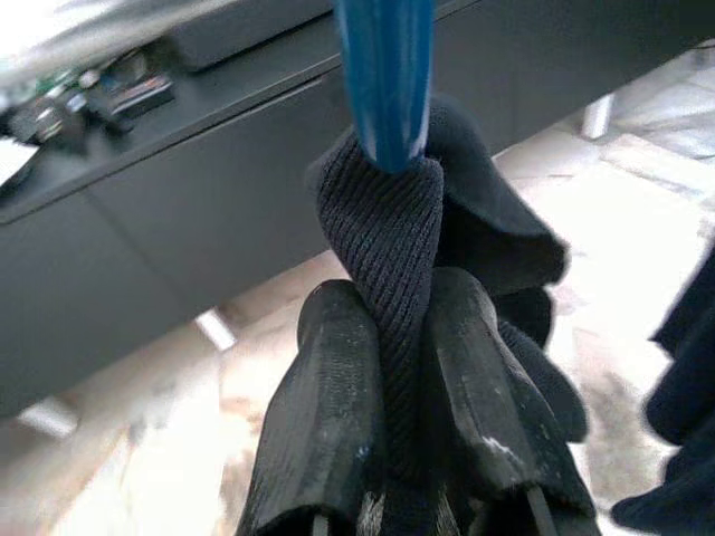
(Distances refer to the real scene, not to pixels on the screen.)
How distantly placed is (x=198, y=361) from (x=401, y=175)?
1055 mm

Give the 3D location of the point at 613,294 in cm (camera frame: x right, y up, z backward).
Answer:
(50.1, -5.3, -90.1)

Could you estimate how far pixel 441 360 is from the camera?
65 mm

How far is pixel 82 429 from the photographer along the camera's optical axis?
0.98 m

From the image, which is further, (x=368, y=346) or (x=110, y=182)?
(x=110, y=182)

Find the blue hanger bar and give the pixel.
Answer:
(385, 79)

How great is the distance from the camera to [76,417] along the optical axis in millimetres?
1003

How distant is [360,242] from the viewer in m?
0.08

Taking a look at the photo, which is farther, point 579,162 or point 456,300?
point 579,162

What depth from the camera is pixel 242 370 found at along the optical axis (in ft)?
3.23

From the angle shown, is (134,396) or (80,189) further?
(134,396)

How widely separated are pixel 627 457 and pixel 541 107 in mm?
645

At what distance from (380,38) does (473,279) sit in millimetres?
44

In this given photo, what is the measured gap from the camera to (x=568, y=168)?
3.783 ft

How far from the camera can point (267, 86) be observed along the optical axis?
24.23 inches

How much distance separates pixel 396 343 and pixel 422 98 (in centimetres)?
3.8

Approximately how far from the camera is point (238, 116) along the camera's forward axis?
24.75 inches

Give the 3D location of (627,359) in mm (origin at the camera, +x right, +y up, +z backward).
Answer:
(477, -165, -813)
